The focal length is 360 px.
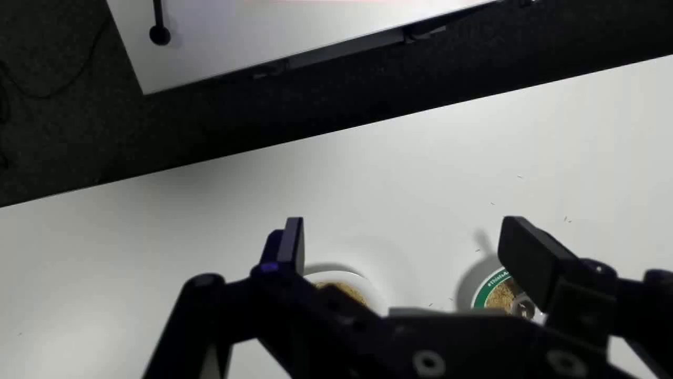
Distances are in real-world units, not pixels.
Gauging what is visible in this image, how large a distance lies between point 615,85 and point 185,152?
1.22 m

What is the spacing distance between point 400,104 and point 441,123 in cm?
74.7

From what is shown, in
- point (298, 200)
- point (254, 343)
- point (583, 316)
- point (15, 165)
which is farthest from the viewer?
point (15, 165)

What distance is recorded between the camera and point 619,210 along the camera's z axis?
54.5cm

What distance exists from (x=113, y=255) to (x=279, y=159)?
1.056ft

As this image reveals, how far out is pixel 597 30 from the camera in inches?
45.13

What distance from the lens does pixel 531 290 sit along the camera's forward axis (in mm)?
137

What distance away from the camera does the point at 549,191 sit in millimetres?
539

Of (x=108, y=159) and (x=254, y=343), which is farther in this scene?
(x=108, y=159)

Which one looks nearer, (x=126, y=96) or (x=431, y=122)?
(x=431, y=122)

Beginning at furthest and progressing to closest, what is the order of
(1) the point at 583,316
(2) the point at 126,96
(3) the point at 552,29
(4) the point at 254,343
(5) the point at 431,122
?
(2) the point at 126,96, (3) the point at 552,29, (4) the point at 254,343, (5) the point at 431,122, (1) the point at 583,316

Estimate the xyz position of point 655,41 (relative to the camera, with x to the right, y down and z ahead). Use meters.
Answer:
(1.036, -0.470, 1.150)

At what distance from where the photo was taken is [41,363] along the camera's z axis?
65.6 cm

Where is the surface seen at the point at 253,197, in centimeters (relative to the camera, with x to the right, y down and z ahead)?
(-12.0, 1.3, 55.3)

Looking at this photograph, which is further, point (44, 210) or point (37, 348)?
point (37, 348)

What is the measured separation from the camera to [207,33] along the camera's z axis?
470mm

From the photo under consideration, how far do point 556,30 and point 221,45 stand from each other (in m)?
1.14

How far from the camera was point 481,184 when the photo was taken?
538 millimetres

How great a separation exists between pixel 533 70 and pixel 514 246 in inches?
49.69

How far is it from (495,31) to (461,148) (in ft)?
2.77

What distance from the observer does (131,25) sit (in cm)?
47.0

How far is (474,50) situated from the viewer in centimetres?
117.2

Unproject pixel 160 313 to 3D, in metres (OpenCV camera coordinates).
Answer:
(-0.294, 0.215, 0.621)
